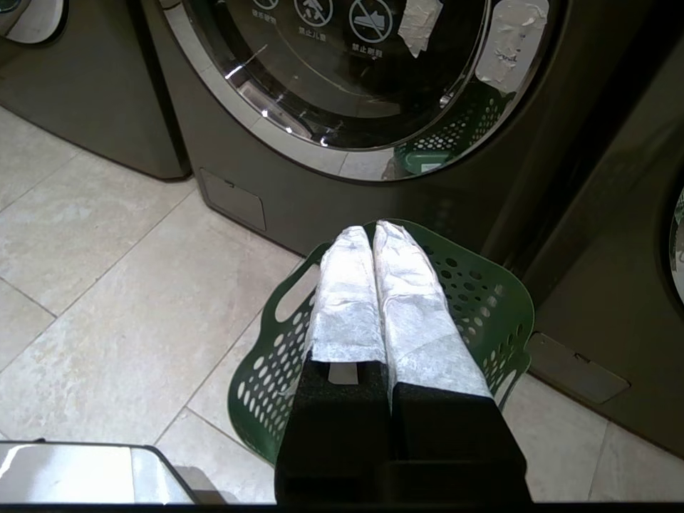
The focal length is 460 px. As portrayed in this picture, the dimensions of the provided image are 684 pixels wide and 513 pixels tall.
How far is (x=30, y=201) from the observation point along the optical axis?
1089 mm

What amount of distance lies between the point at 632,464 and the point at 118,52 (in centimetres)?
119.9

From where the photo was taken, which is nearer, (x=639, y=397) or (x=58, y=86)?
(x=639, y=397)

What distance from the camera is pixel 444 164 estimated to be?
0.636 meters

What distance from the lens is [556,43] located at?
477 millimetres

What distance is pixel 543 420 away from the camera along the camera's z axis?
857mm

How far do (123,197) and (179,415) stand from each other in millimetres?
575

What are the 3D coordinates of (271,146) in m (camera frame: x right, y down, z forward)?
(-0.118, -0.183, 0.765)

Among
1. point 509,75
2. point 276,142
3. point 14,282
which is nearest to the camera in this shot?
point 509,75

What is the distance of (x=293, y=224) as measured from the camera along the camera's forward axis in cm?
92.7

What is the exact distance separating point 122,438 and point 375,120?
0.686 m

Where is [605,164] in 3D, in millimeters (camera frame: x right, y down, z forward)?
(308, -107, 539)

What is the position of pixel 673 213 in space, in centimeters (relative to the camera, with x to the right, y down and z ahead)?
(37.9, -4.9, 52.8)

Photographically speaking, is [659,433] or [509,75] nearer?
[509,75]

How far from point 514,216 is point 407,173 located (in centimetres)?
16.5

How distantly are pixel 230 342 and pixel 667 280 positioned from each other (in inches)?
28.47

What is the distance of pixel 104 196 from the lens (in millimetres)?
1108

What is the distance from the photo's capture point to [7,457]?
0.537 metres

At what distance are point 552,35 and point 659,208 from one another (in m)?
0.237

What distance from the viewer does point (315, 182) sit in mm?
798

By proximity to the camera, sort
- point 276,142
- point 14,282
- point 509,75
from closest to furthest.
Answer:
point 509,75 < point 276,142 < point 14,282

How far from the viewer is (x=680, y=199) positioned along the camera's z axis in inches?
20.24

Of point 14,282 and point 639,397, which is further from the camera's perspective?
point 14,282
